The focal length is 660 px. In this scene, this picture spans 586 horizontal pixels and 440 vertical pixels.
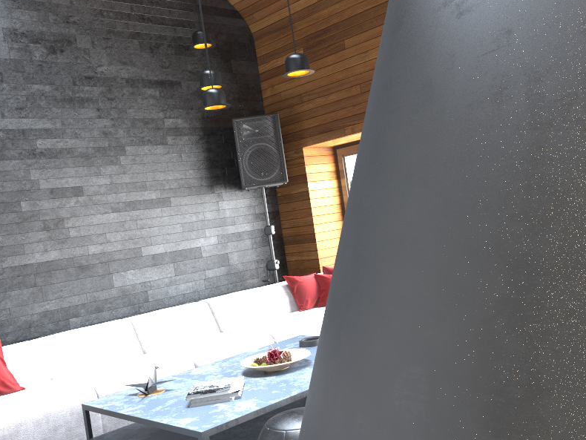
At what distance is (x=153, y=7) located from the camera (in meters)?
6.33

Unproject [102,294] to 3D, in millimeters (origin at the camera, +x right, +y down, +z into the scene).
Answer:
(-1631, 637, 5702)

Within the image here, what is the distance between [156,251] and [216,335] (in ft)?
4.42

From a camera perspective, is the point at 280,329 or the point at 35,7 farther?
the point at 35,7

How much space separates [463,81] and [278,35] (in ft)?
21.4

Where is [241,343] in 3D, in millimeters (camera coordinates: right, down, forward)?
(-360, 863, 4617)

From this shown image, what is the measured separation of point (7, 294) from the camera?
17.0ft

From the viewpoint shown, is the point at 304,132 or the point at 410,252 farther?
the point at 304,132

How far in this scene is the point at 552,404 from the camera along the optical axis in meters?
0.44

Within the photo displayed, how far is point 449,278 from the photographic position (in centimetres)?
54

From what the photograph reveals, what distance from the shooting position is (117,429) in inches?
142

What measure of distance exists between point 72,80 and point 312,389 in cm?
547

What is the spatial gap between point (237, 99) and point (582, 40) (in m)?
6.55

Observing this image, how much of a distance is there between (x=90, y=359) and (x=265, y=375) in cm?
160

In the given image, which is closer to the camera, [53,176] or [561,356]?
[561,356]

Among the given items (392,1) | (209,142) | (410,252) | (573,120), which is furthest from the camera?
(209,142)

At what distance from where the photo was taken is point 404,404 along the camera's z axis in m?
0.55

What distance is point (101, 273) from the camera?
5.72m

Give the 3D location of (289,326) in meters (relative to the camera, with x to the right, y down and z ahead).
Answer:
(-0.02, 0.81, 4.98)

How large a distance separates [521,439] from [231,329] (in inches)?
195

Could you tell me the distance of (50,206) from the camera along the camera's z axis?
216 inches

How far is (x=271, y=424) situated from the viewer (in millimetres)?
2629

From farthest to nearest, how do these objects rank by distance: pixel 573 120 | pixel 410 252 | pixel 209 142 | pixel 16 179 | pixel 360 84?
pixel 209 142 > pixel 360 84 > pixel 16 179 > pixel 410 252 > pixel 573 120
